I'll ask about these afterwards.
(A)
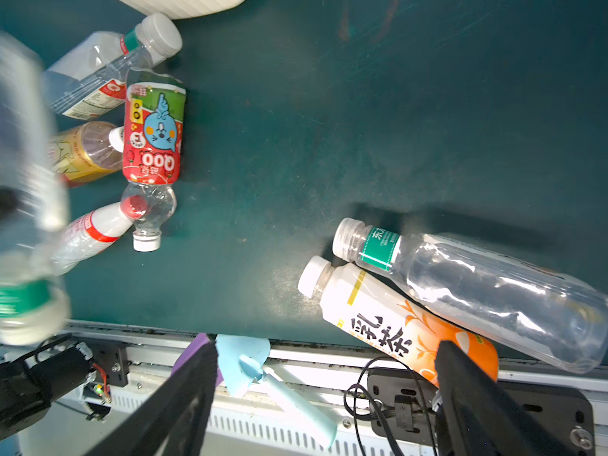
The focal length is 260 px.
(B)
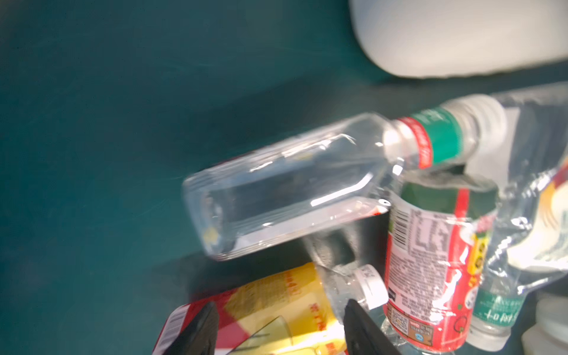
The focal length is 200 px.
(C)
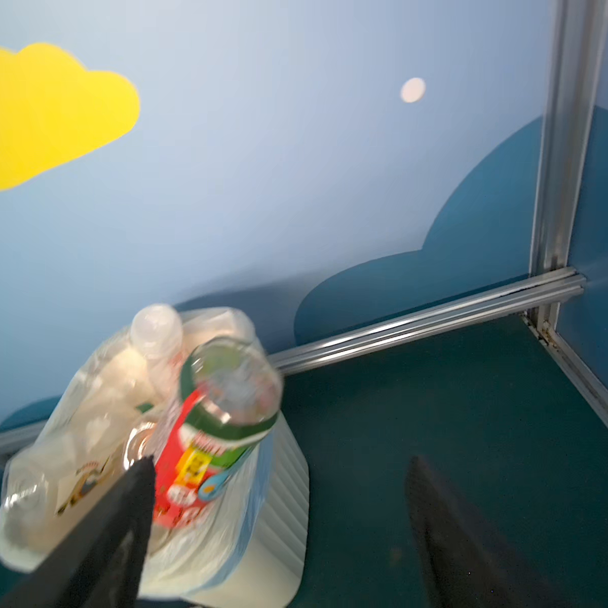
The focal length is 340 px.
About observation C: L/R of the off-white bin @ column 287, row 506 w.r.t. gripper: right
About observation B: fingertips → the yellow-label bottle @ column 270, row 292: 60 mm
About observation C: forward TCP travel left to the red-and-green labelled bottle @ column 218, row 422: 73 mm
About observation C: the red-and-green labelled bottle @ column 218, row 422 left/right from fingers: left 29 mm
